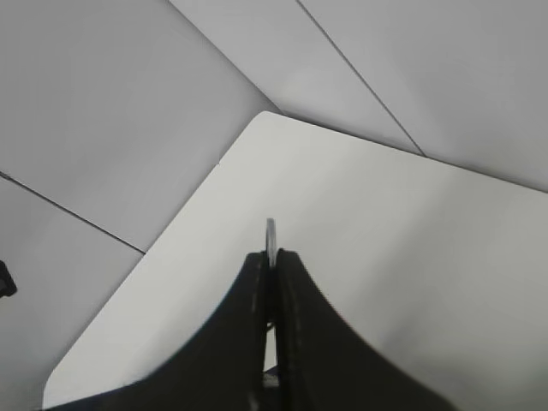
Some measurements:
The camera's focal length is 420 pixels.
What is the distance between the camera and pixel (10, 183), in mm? Roughly 658 millimeters.
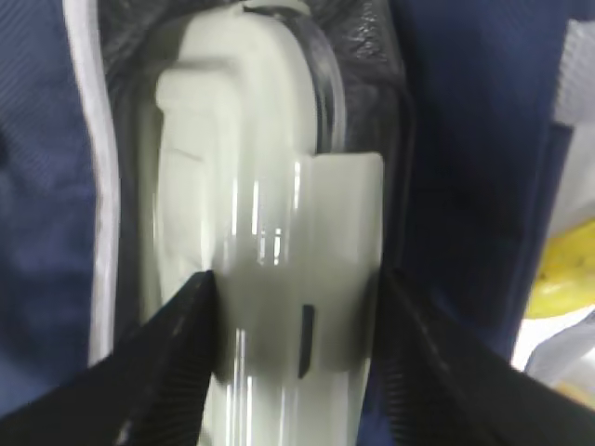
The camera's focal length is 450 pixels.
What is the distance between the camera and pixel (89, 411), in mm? Roughly 63 millimeters.
